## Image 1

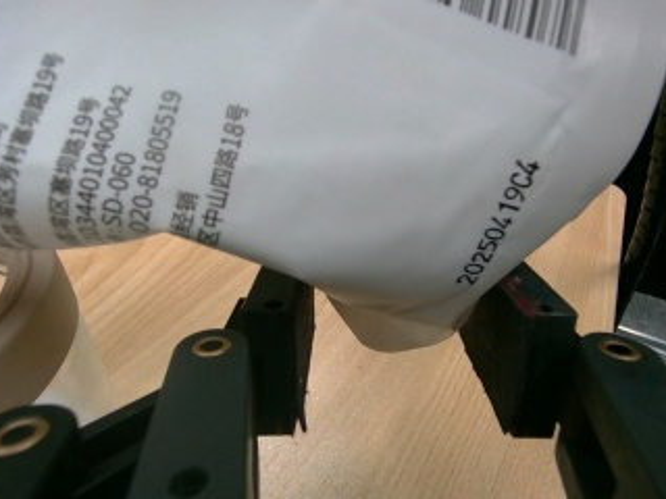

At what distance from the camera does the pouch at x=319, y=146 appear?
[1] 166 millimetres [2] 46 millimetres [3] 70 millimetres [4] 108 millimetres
3
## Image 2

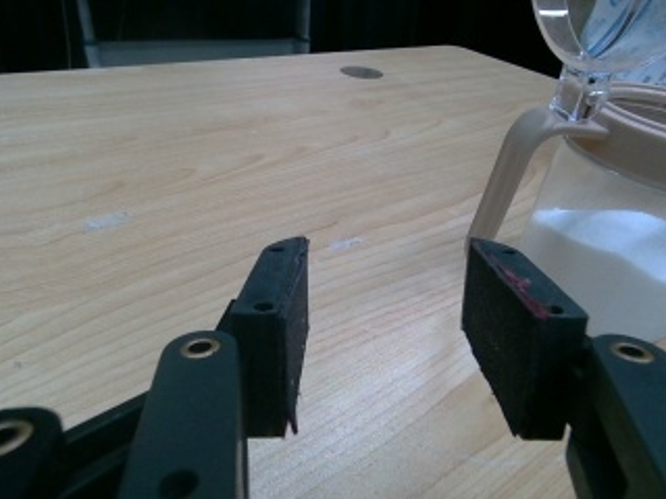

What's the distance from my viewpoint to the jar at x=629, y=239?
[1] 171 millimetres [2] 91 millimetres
1
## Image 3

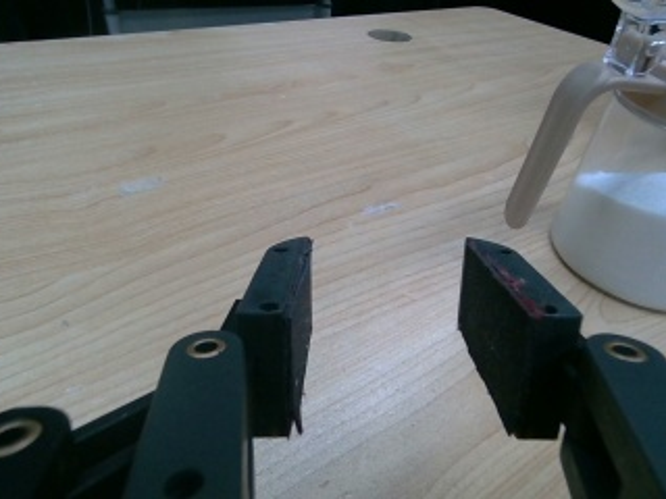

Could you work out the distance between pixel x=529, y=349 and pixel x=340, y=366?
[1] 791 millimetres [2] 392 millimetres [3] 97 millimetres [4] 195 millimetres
3
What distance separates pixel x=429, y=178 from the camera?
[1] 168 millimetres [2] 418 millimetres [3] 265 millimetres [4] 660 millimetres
3
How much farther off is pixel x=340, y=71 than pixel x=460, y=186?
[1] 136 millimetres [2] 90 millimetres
1
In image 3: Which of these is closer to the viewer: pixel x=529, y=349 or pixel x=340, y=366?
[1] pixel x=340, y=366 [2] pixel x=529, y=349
2
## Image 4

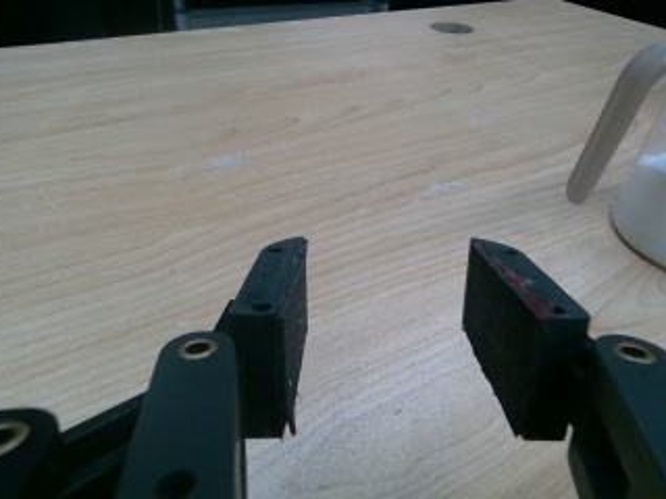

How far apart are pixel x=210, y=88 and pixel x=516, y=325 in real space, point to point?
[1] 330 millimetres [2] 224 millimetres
1
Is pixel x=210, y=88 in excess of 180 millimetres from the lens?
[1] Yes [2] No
1
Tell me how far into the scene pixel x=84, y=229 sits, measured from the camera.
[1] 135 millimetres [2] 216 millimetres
2
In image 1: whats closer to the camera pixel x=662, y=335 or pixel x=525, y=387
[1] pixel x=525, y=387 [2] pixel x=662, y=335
1
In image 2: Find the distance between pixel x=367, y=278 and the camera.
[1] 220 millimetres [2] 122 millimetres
1
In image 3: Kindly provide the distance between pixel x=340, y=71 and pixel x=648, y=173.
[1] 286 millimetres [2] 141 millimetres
1
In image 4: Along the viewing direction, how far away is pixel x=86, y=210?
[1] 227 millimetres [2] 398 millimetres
1
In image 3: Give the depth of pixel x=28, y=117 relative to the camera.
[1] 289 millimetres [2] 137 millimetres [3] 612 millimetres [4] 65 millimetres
1
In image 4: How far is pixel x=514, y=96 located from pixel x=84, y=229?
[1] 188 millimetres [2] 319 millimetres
2
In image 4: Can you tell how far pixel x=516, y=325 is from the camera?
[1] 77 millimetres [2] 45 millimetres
1
